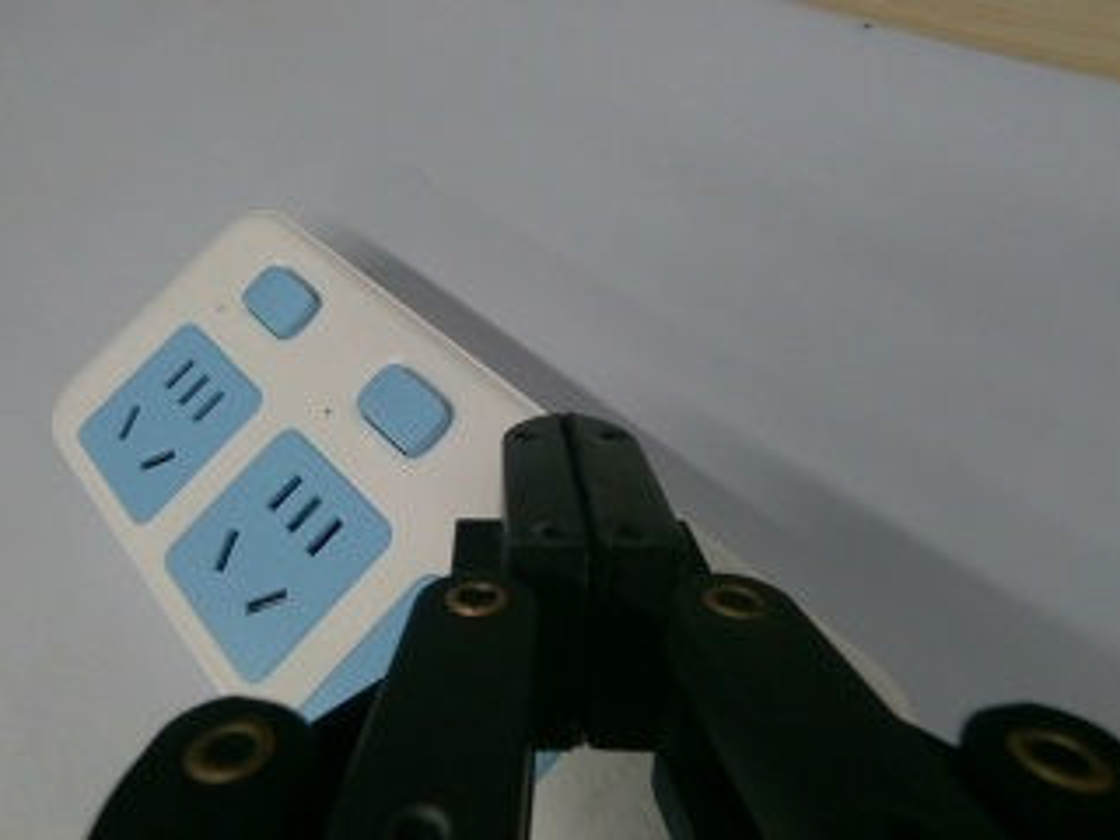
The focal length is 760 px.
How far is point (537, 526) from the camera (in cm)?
7.8
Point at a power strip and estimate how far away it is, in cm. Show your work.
Pixel: (281, 425)
Edges: (166, 607), (395, 302)
Span in pixels = √((395 − 166)² + (607 − 302)²) = 381 px
Real span ≈ 6.9 cm
Distance from the camera = focal length × real span ÷ span in pixels = 760 × 6.9 ÷ 381 = 13.8 cm
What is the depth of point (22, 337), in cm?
23.0
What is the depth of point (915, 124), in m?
0.160
